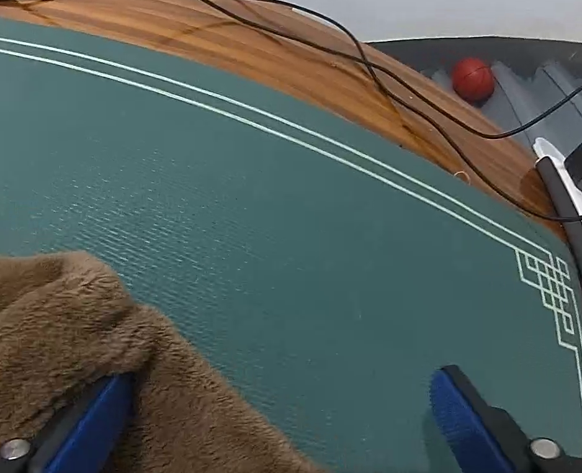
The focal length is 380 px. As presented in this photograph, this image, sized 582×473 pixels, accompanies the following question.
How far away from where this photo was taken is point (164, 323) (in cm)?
11.4

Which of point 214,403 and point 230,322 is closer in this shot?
point 214,403

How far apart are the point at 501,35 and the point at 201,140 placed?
175.9cm

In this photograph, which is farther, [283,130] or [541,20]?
[541,20]

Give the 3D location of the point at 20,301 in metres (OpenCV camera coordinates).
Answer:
(-0.078, 0.018, 0.089)

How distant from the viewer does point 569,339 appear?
212mm

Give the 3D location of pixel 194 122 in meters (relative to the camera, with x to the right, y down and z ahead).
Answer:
(-0.050, -0.060, 0.190)

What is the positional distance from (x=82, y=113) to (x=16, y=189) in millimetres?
57

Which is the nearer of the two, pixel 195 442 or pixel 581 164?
pixel 195 442

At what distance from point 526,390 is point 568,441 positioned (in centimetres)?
5.4

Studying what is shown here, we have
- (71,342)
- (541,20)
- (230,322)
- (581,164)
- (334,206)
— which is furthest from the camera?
(541,20)

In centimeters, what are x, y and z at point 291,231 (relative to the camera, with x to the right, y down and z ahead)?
(0.0, -0.2, 17.1)

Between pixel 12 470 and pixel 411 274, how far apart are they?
0.179 meters

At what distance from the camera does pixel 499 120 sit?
1325 millimetres

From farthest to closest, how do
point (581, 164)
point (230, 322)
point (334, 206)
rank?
point (581, 164) → point (334, 206) → point (230, 322)

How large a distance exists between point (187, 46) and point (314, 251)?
18.3 cm

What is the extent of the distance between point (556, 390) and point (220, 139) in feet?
0.807

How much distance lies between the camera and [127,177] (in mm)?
154

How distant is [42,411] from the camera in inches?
3.16

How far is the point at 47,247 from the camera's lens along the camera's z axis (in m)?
0.122

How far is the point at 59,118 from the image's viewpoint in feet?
0.524

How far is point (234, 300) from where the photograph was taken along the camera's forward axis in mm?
141

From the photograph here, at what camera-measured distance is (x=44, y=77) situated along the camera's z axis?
0.172 m
